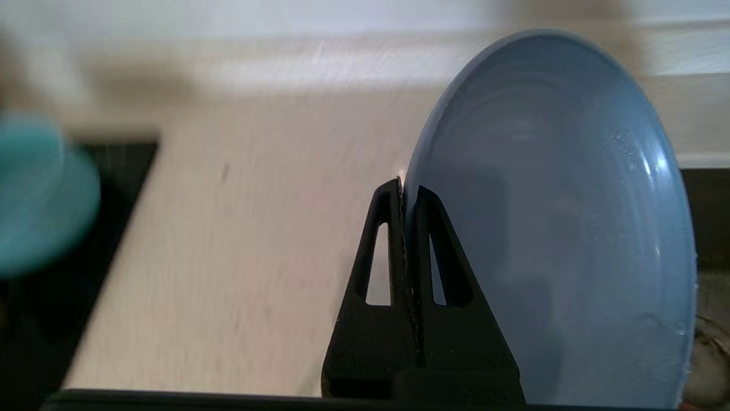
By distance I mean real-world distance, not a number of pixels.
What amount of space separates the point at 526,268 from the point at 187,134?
305 millimetres

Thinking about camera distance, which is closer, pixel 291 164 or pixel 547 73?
pixel 547 73

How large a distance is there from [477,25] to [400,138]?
11.7 cm

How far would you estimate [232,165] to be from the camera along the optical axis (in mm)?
313

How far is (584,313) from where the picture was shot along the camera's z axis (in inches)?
7.09

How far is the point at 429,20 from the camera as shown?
1.043 ft

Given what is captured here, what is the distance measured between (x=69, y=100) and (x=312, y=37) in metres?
0.28

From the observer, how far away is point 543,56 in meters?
0.16

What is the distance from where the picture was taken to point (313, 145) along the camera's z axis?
319 mm

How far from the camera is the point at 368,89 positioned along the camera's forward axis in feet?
1.15

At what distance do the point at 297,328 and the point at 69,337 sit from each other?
0.15 meters

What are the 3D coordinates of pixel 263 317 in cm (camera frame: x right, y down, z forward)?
(-6.7, 6.9, 24.5)

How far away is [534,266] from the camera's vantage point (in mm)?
174

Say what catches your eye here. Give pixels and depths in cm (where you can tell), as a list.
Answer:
- plate [559,228]: 18.0 cm
- small teal-blue bowl [39,194]

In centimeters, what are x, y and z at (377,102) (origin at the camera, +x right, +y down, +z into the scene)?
(1.0, -10.0, 34.1)

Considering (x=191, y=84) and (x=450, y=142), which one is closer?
(x=450, y=142)

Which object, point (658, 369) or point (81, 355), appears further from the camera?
point (81, 355)

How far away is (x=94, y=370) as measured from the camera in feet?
0.75
